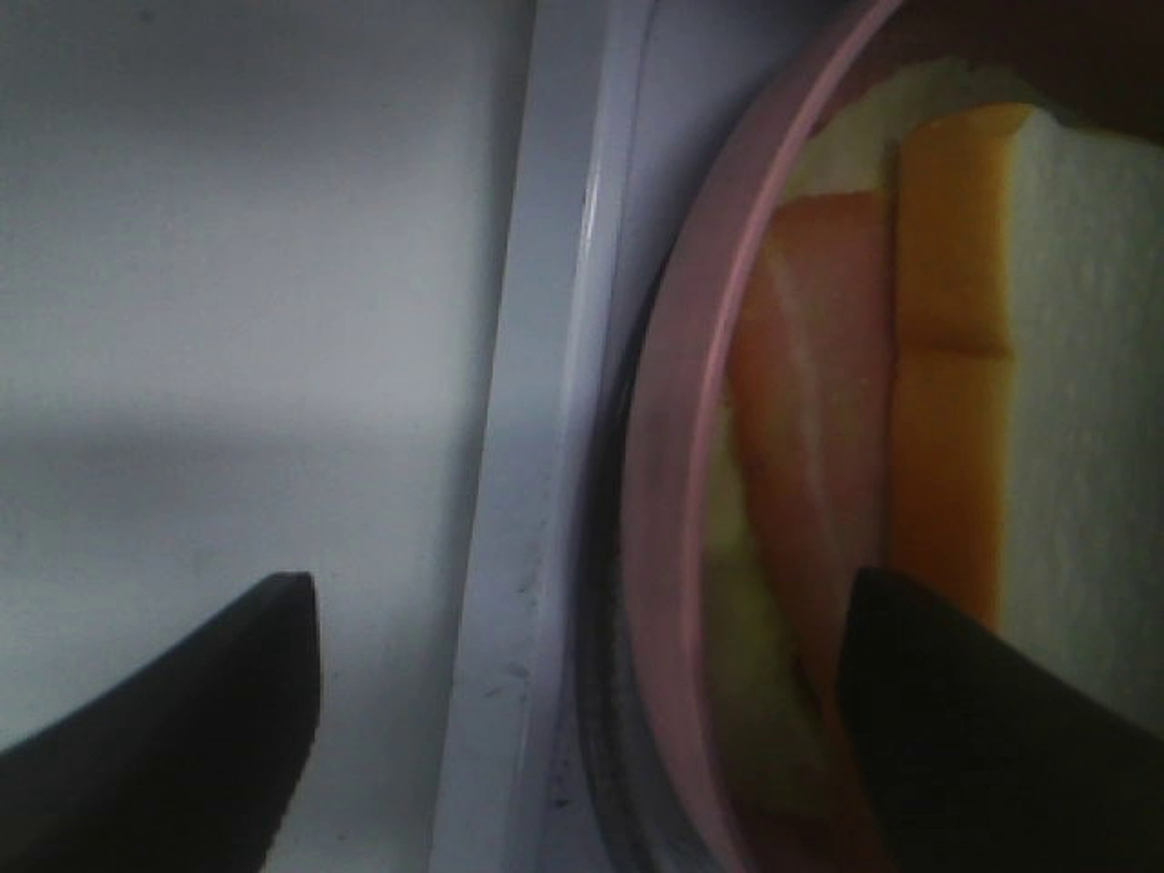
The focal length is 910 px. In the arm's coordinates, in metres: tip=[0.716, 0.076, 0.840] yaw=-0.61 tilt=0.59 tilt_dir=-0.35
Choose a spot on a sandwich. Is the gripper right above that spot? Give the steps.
Sandwich: at (946, 364)
Going straight down, the gripper lands at: (336, 464)
Error right in the picture ~ 0.078 m
Error up in the picture ~ 0.029 m
Picture right, in the arm's axes = (cos(yaw), sin(yaw)) = (cos(-0.61), sin(-0.61)) = (0.820, -0.573)
Picture up, in the arm's axes = (-sin(yaw), cos(yaw)) = (0.573, 0.820)
Move = error right * picture right + error up * picture up = 0.078 * (0.820, -0.573) + 0.029 * (0.573, 0.820) = (0.081, -0.021) m
New position = tip + move = (0.716, 0.076) + (0.081, -0.021) = (0.797, 0.055) m
Length of the move = sqrt(0.081**2 + (-0.021)**2) = 0.084 m
Lined up (within 0.02 m)? 0.084 >= 0.02, so no
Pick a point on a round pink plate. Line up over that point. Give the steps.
Round pink plate: at (682, 457)
Going straight down, the gripper lands at: (336, 464)
Error right in the picture ~ 0.023 m
Error up in the picture ~ 0.019 m
Picture right, in the arm's axes = (cos(yaw), sin(yaw)) = (cos(-0.61), sin(-0.61)) = (0.820, -0.573)
Picture up, in the arm's axes = (-sin(yaw), cos(yaw)) = (0.573, 0.820)
Move = error right * picture right + error up * picture up = 0.023 * (0.820, -0.573) + 0.019 * (0.573, 0.820) = (0.030, 0.002) m
New position = tip + move = (0.716, 0.076) + (0.030, 0.002) = (0.746, 0.078) m
Length of the move = sqrt(0.030**2 + 0.002**2) = 0.030 m
Lined up already (within 0.02 m)? 0.030 >= 0.02, so no
